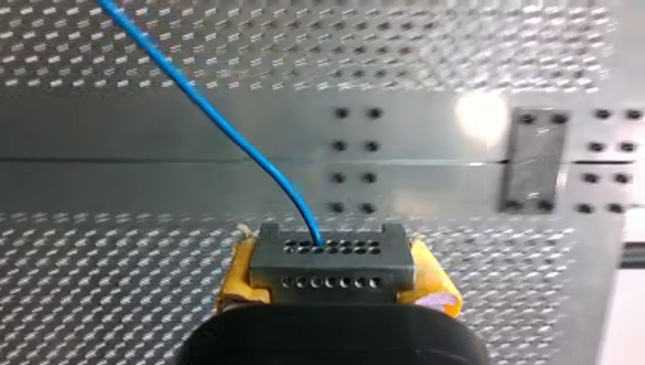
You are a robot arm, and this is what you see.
Prompt: 80 cm: is pixel x=478, y=238 farther than that from the camera? (Y/N)
Response: N

Prompt: What's the camera's distance to pixel x=464, y=318?
Response: The distance from the camera to pixel x=464, y=318 is 47 cm.

Prompt: Please report the distance between the lens and pixel x=105, y=142.
Response: Measured from the camera, pixel x=105, y=142 is 43 cm away.

